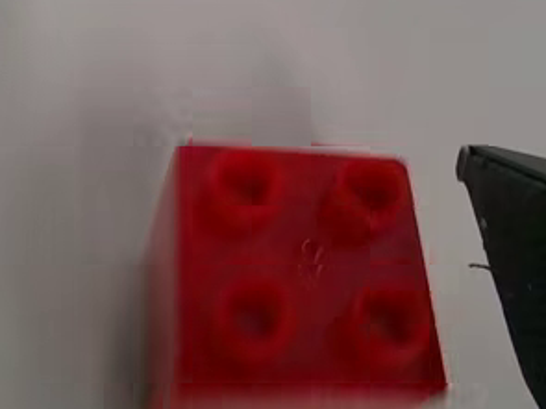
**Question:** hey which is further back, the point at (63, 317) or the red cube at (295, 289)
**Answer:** Looks like the point at (63, 317).

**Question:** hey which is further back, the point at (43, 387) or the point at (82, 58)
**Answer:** Looks like the point at (82, 58).

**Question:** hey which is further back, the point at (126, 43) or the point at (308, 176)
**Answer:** Looks like the point at (126, 43).

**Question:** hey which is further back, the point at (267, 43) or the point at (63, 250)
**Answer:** Looks like the point at (267, 43).

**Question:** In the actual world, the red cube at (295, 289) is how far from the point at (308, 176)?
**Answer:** Straight line: 16 millimeters.

